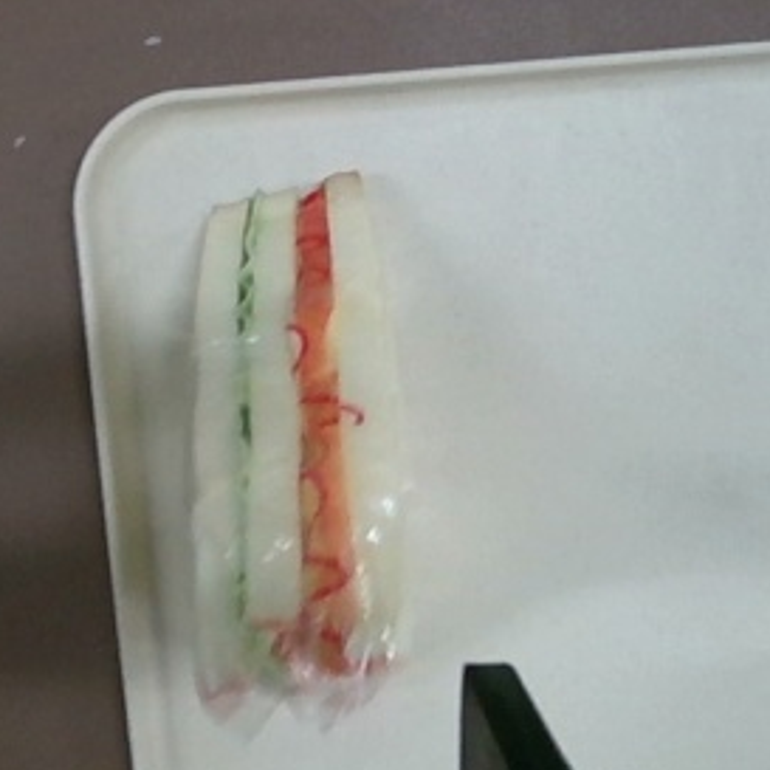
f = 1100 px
From the lens, the tray is about 13.2 inches away.
The sandwich measures 2.0 inches across.
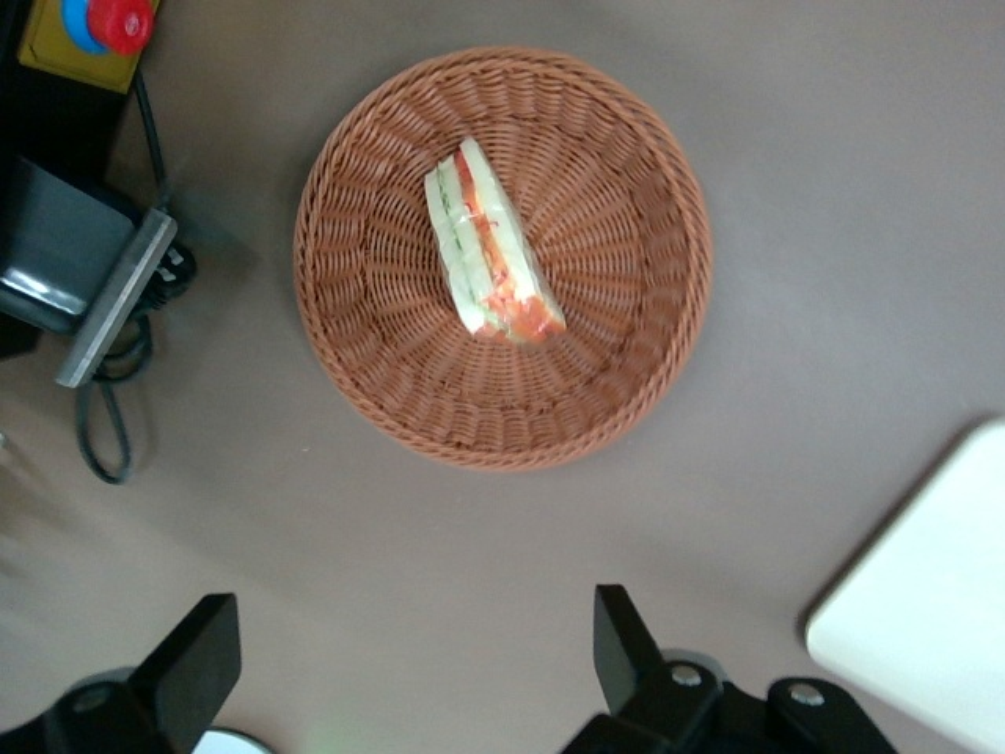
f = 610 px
From the lens, the reddish-brown woven basket is about 18.3 inches away.
The reddish-brown woven basket measures 11.5 inches across.
